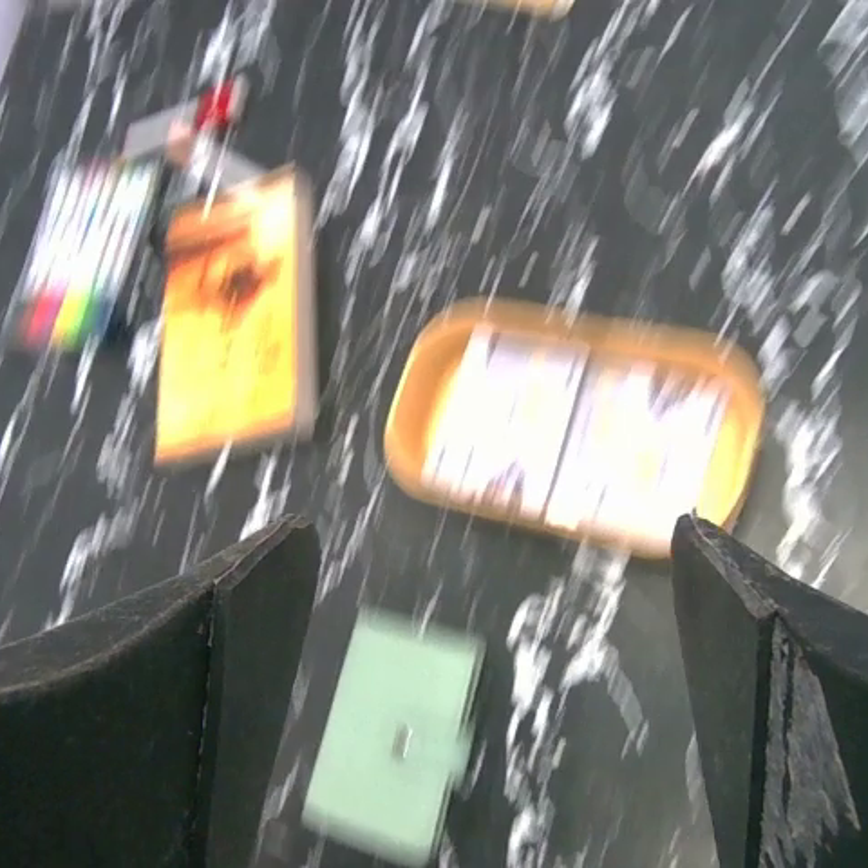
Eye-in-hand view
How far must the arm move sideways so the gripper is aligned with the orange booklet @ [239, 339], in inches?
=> From here, 6.9 in to the left.
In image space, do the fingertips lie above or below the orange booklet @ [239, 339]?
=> The fingertips appear below the orange booklet @ [239, 339] in the camera image.
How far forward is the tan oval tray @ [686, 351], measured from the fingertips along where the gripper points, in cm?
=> 20.8 cm forward.
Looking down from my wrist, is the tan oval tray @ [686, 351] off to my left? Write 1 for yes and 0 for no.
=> 0
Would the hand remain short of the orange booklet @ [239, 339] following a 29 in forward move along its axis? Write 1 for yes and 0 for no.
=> 0
